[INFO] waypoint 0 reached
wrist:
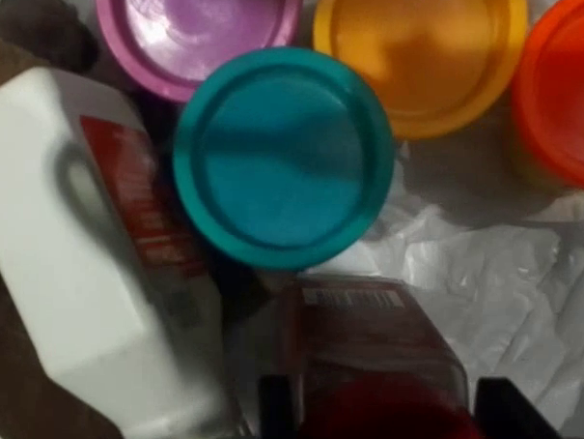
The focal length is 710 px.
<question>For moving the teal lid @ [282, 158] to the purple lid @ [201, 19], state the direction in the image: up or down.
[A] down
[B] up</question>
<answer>B</answer>
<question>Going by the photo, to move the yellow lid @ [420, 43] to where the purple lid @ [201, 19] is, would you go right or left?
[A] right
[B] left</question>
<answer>B</answer>
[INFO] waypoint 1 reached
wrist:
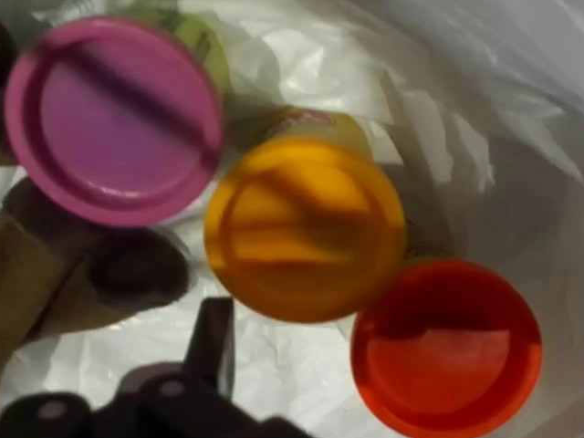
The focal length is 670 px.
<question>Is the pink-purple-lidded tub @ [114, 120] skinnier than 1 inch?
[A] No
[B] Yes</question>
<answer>A</answer>
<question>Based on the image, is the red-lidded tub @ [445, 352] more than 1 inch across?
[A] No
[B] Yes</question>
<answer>B</answer>
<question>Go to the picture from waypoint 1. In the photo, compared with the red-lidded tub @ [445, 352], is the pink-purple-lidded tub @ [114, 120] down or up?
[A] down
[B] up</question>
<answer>B</answer>
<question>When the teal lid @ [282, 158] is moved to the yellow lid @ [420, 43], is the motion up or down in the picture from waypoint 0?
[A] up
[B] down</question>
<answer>A</answer>
